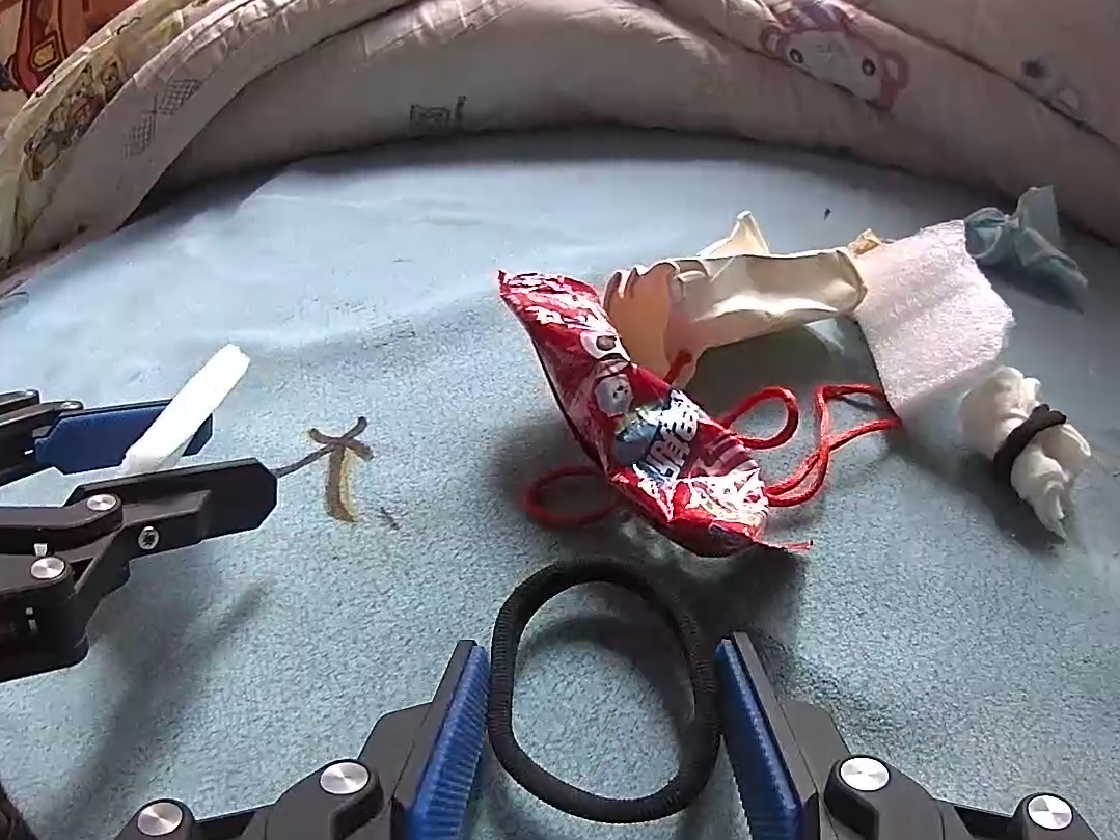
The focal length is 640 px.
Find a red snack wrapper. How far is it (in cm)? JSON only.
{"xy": [675, 462], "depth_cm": 14.5}
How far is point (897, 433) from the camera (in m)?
0.186
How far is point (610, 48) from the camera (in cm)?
35.4
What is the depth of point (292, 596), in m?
0.150
